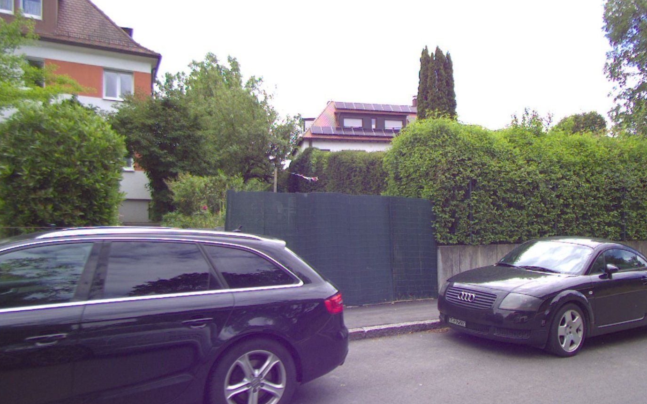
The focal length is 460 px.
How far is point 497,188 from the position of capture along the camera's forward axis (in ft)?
30.5

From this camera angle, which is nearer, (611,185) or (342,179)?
(611,185)

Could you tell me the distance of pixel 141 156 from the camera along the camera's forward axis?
15.6 m

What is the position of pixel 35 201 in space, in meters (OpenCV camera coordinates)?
(-3.87, 0.00, 6.48)

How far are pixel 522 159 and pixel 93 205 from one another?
28.2 feet

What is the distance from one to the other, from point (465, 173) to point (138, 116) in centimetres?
1032

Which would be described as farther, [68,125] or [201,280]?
[68,125]

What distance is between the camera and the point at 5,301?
159 inches

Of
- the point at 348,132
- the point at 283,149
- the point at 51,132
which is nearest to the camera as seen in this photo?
the point at 51,132

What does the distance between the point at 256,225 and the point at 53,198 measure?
2.79m

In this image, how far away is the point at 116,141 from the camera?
7375 mm

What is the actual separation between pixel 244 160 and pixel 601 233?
1527cm

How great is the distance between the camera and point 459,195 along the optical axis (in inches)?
372

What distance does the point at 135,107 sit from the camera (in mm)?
15675

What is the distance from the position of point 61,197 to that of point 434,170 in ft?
20.2

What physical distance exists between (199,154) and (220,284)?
14.1 m

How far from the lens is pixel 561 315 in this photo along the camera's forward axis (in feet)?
16.8

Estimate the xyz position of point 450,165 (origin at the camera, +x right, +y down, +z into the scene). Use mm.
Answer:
(2521, -696, 9016)

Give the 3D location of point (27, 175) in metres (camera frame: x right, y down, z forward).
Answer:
(-3.95, -0.34, 6.45)

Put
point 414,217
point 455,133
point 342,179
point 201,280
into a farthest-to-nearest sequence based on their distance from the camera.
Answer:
point 342,179
point 455,133
point 414,217
point 201,280

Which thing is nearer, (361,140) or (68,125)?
(68,125)

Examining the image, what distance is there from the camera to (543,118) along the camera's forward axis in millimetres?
11555

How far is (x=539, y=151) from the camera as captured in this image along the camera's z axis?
33.8 feet
